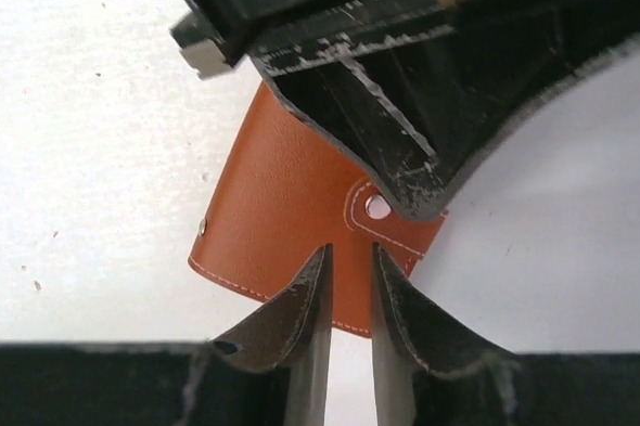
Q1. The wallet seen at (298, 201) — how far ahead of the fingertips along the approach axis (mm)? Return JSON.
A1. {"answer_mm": 24}

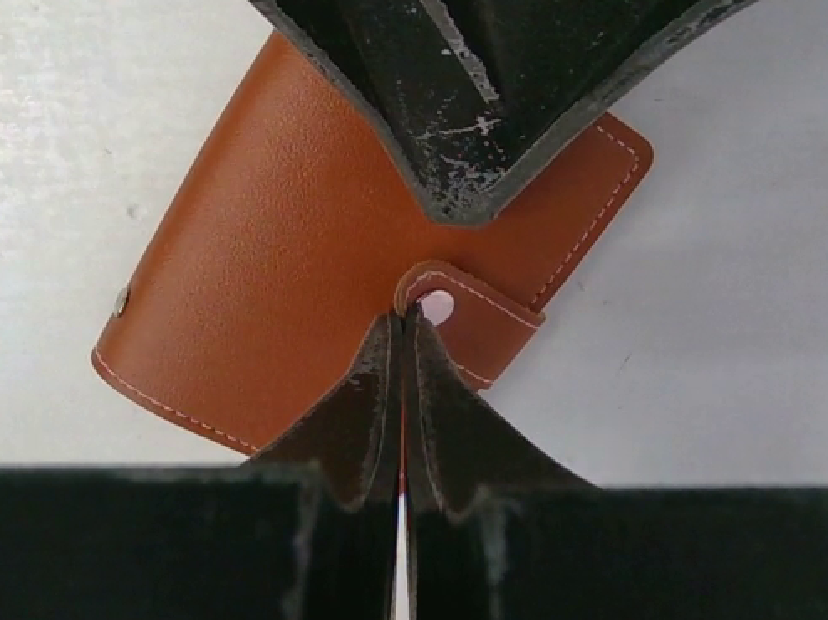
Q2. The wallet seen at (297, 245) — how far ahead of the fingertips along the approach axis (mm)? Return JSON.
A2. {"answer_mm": 12}

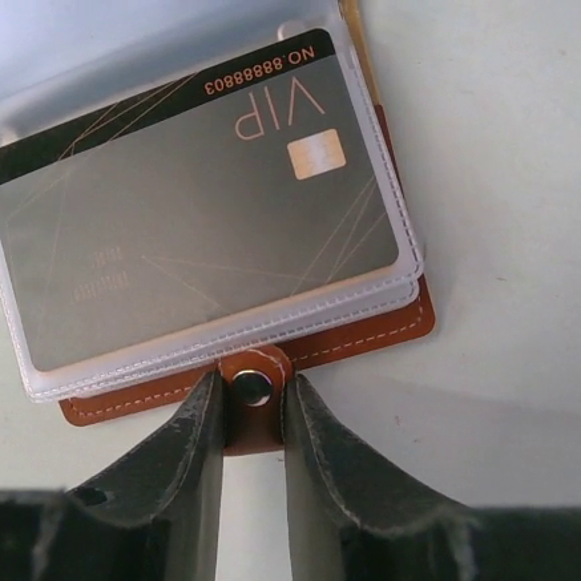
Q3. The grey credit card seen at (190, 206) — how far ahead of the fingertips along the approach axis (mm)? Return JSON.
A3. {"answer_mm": 18}

